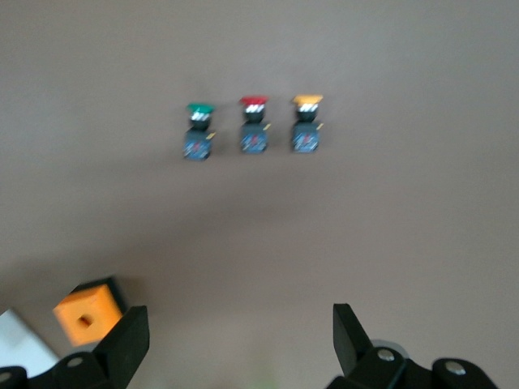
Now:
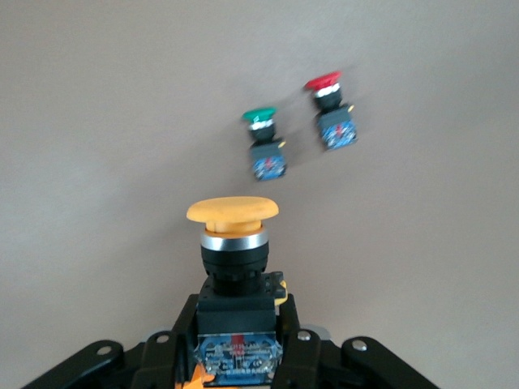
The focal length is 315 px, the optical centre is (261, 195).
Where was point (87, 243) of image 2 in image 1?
[30, 162]
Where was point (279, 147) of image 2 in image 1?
[207, 138]
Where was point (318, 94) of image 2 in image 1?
[246, 109]
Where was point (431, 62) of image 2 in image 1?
[335, 115]
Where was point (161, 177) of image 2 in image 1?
[111, 129]
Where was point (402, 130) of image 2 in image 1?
[303, 156]
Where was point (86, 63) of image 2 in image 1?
[77, 19]
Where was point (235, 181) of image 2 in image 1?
[168, 153]
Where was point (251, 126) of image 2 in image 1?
[191, 116]
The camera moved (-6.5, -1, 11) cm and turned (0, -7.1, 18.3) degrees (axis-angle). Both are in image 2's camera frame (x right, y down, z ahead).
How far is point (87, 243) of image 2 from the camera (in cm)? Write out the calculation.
In image 1: (30, 162)
Lens distortion: small
Without the rotation = (30, 162) rotated by (0, 7.1, -18.3) degrees = (86, 227)
Shift in y = 227 - 243 = -16 px
Pixels from centre = 227 - 195 = 32 px
Depth = (focal length * move down - pixels from centre * move ahead) / shift = (315 * (-1) - 32 * 11) / (-16) = (-315 - 352) / (-16) = -667 / (-16) = 41.7 cm
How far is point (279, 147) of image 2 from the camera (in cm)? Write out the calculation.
In image 1: (207, 138)
Lens distortion: small
Without the rotation = (207, 138) rotated by (0, 7.1, -18.3) degrees = (231, 152)
Shift in x = 231 - 279 = -48 px
Pixels from centre = 231 - 261 = -30 px
Depth = (focal length * move right - pixels from centre * move ahead) / shift = (315 * (-6.5) - (-30) * 11) / (-48) = (-2047.5 - (-330)) / (-48) = -1717.5 / (-48) = 35.8 cm
